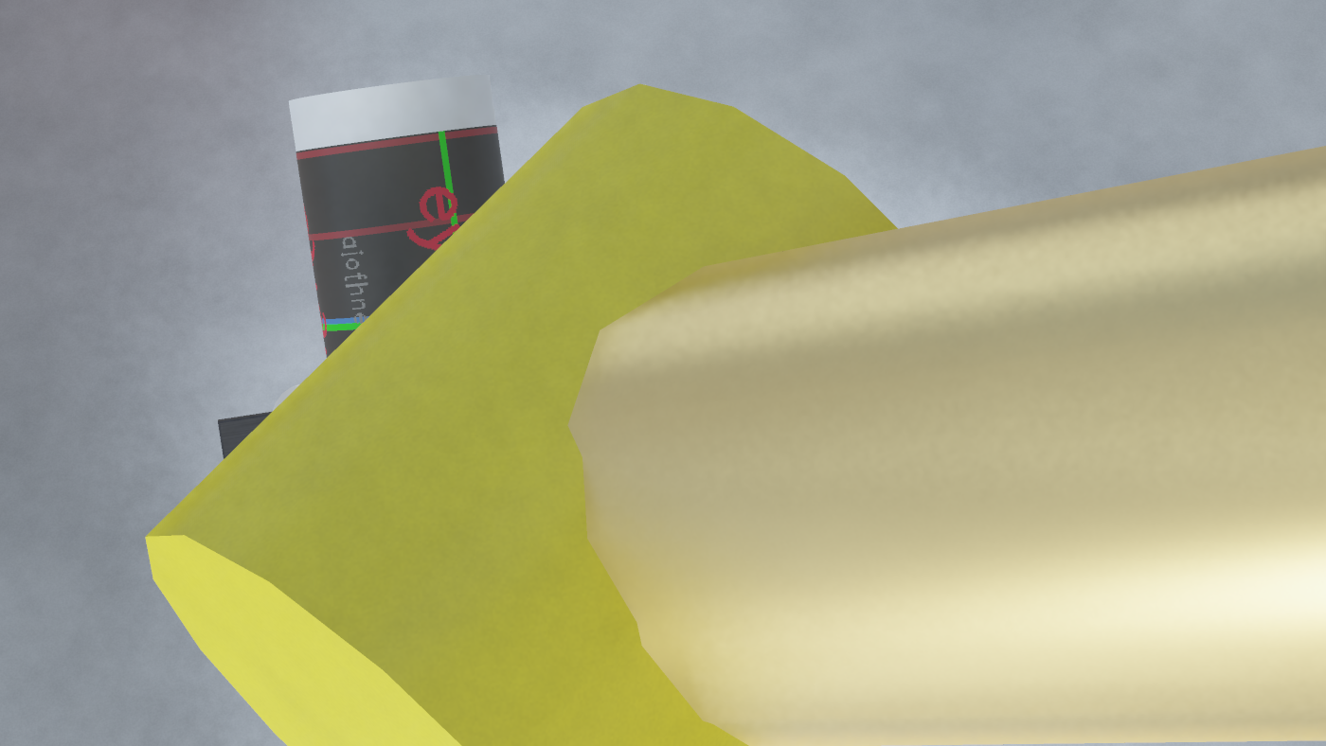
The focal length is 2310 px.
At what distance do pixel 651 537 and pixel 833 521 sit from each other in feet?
0.112

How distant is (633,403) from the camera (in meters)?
0.350

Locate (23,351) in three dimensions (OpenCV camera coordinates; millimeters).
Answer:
(-269, -9, 968)

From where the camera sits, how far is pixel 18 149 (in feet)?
3.359

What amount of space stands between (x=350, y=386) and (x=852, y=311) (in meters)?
0.089

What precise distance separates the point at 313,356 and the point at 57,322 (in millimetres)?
112

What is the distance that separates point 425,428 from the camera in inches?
14.08

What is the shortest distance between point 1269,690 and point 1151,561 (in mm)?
23

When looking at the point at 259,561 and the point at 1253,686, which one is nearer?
the point at 1253,686

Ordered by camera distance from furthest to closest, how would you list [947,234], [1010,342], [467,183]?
[467,183] → [947,234] → [1010,342]

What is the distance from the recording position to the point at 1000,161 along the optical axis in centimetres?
100.0

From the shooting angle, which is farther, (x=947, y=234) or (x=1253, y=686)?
(x=947, y=234)

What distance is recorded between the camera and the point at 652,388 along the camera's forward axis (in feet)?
1.144

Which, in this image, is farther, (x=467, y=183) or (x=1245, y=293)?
(x=467, y=183)

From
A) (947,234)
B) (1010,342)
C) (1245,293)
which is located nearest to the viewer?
(1245,293)

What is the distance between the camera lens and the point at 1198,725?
0.312 metres

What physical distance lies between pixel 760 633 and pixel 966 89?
71.5 centimetres

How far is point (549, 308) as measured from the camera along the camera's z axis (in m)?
0.368

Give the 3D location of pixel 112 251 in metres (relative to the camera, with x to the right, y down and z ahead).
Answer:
(-0.237, -0.052, 0.993)

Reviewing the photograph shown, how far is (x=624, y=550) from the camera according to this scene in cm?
34.7

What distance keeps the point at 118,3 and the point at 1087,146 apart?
1.466 ft

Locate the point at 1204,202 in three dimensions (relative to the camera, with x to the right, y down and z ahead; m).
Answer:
(0.071, -0.022, 0.302)

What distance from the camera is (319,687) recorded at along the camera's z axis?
375 mm
